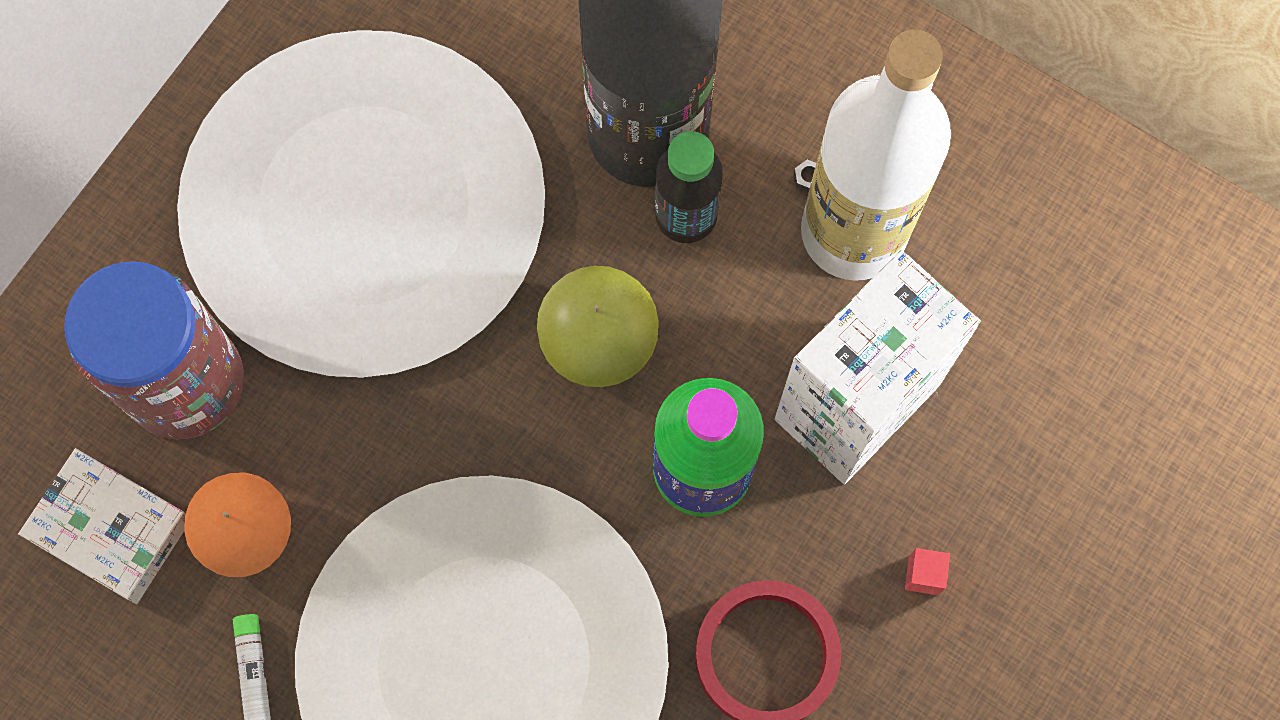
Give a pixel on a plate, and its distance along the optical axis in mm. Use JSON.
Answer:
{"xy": [361, 203], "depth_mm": 1339}

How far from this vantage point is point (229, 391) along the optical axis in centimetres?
127.2

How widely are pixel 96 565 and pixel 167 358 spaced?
0.181m

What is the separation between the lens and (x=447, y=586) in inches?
49.98

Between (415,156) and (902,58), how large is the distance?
1.409ft

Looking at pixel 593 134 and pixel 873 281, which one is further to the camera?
pixel 593 134

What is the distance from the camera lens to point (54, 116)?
6.746 ft

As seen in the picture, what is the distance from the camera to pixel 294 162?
134.7 cm

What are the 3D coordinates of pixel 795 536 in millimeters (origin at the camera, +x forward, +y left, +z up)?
(1283, -106, -120)

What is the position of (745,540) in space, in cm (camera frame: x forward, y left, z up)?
(128.2, -7.2, -12.3)

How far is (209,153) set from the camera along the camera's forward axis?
1339mm

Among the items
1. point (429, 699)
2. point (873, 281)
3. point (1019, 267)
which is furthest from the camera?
point (1019, 267)

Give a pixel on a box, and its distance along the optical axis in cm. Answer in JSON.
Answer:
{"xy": [873, 366], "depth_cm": 114.0}

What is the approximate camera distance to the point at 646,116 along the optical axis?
1.219m

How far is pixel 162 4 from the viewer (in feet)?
6.858

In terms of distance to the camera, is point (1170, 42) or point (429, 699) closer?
point (429, 699)

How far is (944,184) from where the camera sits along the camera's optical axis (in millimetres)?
1348

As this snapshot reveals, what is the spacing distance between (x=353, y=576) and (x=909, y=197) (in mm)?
443

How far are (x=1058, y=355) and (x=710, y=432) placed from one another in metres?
0.313
